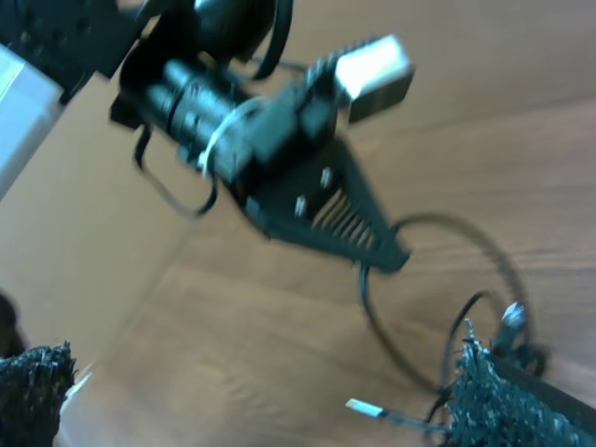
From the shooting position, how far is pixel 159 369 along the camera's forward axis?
752 mm

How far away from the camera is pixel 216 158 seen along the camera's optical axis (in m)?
0.208

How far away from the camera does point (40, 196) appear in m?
0.829

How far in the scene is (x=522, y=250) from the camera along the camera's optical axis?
0.480m

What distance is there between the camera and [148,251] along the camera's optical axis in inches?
39.77

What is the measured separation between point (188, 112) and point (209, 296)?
63.2 centimetres

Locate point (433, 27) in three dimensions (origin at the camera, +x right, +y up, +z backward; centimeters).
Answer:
(19.6, 28.4, -59.7)

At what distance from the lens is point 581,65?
21.43 inches

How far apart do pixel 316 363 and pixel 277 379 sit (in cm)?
6.4

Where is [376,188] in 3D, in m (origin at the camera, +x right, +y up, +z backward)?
(0.137, 0.063, -0.723)

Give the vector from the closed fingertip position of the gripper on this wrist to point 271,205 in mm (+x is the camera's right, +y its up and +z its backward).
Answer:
(-7, 44, -125)

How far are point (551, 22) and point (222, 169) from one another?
0.524 meters

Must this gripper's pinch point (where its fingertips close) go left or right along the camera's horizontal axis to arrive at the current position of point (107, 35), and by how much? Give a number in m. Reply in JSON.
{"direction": "left", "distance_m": 0.097}

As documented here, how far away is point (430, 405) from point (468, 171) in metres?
0.345

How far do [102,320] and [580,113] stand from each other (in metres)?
1.002

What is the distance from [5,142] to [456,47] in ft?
1.947

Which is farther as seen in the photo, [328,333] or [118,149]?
[118,149]

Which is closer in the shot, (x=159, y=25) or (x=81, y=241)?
(x=159, y=25)

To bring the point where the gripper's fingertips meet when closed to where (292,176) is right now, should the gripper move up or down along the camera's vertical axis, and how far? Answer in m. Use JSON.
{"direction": "up", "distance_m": 0.060}

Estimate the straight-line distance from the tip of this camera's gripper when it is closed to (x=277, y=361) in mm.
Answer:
520

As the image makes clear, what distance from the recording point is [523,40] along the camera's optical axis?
1.816ft

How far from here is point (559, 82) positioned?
57.5 cm

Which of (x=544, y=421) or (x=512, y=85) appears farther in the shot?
(x=512, y=85)

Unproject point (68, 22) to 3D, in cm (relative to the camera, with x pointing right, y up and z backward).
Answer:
(-12.2, 10.7, -20.4)

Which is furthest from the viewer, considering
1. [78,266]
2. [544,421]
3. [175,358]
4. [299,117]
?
[78,266]

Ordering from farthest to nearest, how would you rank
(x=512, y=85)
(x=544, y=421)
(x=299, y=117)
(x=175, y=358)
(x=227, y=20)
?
(x=175, y=358) > (x=512, y=85) > (x=227, y=20) > (x=299, y=117) > (x=544, y=421)

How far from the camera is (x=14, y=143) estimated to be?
8.78 inches
